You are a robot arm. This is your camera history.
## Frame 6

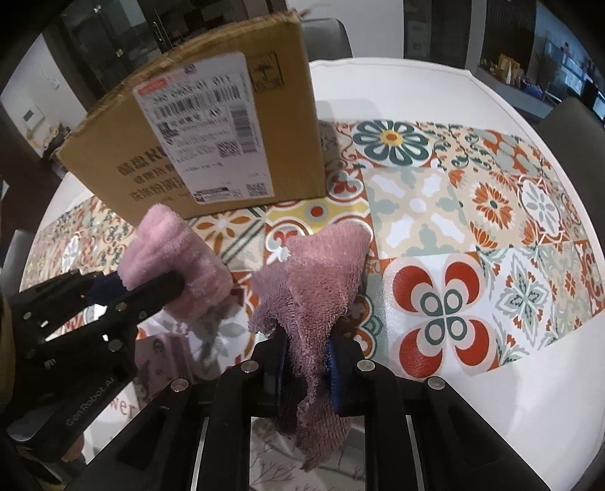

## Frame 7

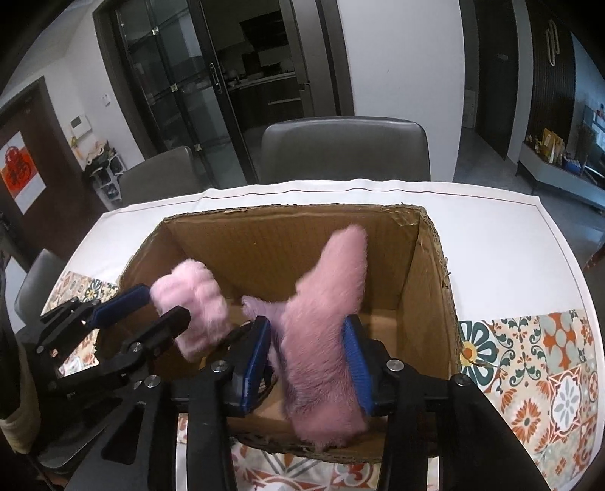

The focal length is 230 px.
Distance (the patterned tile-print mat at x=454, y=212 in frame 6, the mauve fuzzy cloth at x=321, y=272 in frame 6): 14.7cm
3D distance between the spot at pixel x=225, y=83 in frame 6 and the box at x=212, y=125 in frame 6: 3.2cm
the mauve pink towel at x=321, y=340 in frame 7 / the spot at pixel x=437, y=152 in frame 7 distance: 132.9cm
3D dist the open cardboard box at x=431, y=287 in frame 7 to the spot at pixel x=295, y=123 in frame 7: 46.1cm
